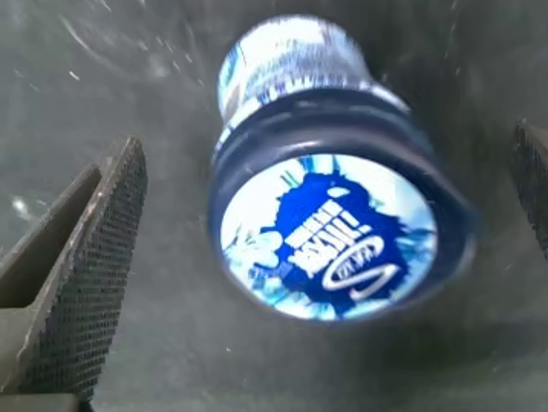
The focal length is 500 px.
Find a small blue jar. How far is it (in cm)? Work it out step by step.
Pixel: (343, 219)
Endpoints: (214, 244), (410, 115)
Apparent span = √((410 − 214)² + (244 − 115)²) = 235 px
True span ≈ 4.6 cm
Distance from the camera = focal length × true span ÷ apparent span = 500 × 4.6 ÷ 235 = 9.8 cm
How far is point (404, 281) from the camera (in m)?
0.097
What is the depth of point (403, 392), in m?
0.243
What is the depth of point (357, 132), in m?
0.087
